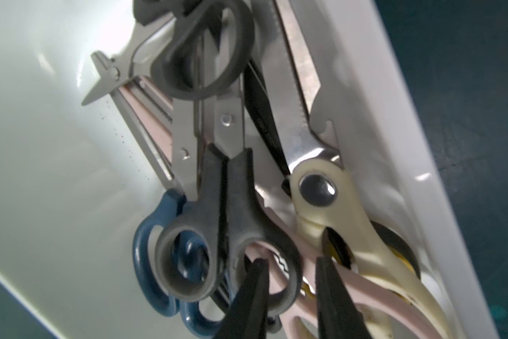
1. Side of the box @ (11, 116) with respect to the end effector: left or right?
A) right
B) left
B
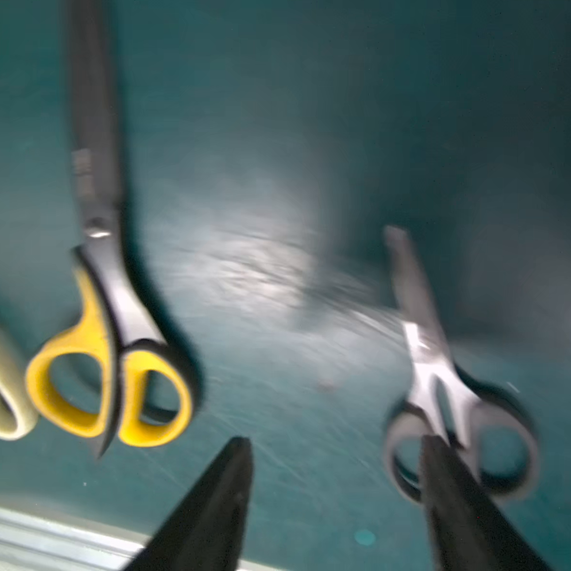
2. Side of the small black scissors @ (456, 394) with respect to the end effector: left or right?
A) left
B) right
B
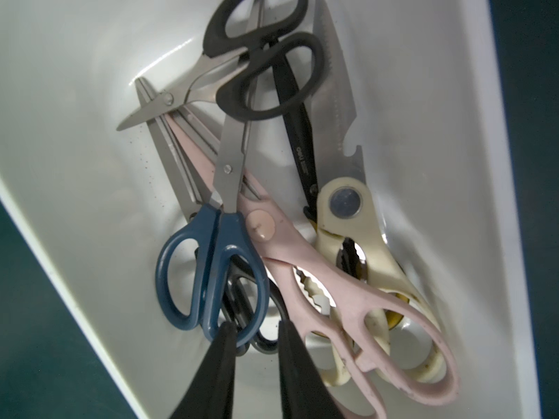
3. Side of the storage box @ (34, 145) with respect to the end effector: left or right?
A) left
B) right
A
